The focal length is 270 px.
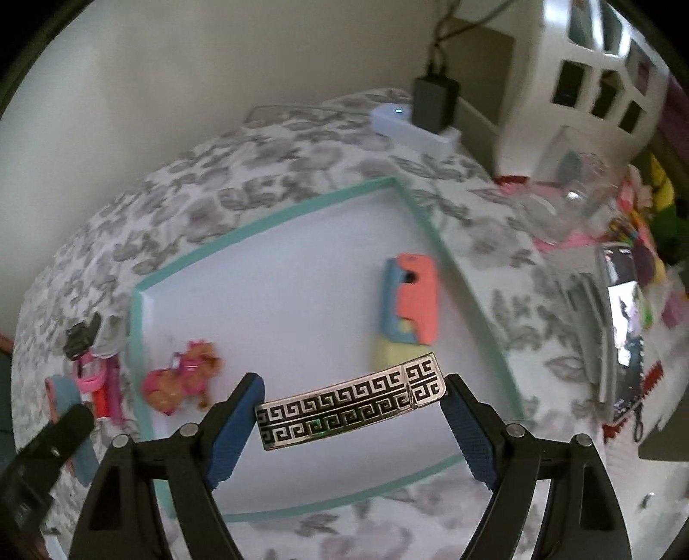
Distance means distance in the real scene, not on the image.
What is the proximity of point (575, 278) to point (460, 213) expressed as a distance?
0.138m

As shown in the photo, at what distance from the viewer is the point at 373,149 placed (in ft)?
0.934

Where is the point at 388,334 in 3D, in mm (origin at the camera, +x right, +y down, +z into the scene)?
(27, 21, 179)

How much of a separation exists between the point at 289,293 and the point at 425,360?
0.459ft

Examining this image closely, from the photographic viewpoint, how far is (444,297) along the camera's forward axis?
20.3cm

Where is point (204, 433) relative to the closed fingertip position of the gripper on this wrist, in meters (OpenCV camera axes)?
(-0.050, 0.007, -0.057)

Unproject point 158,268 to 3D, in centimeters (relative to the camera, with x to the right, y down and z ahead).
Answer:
(-22.5, -4.2, 25.4)

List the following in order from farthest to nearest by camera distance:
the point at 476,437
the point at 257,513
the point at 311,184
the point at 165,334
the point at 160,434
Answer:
the point at 311,184 → the point at 165,334 → the point at 160,434 → the point at 257,513 → the point at 476,437

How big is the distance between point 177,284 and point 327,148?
240 millimetres

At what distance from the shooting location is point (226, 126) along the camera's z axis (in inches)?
14.37

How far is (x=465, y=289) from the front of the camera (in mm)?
183

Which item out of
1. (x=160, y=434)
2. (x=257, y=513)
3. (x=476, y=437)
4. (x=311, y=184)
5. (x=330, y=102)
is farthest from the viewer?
(x=330, y=102)

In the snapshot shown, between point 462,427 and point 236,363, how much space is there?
17.7 cm

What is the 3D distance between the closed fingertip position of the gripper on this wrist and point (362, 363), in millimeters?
64

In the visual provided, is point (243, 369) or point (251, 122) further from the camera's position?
point (251, 122)

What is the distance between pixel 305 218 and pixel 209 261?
0.342ft

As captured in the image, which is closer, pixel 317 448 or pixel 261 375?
pixel 317 448

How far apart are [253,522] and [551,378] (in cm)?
27.7

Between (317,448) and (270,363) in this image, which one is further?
(270,363)

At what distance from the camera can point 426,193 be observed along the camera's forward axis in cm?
25.1

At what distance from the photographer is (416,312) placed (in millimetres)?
181

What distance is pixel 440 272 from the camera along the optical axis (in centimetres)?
20.5

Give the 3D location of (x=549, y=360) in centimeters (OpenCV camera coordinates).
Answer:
(17.2, 4.8, 17.6)

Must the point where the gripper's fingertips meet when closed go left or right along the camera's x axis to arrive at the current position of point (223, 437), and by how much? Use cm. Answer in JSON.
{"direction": "left", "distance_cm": 4.4}

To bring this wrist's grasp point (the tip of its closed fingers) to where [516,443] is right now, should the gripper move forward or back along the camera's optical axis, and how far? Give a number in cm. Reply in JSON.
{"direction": "back", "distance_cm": 6.5}

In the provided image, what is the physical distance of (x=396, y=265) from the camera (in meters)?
0.198

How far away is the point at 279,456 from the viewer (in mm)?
172
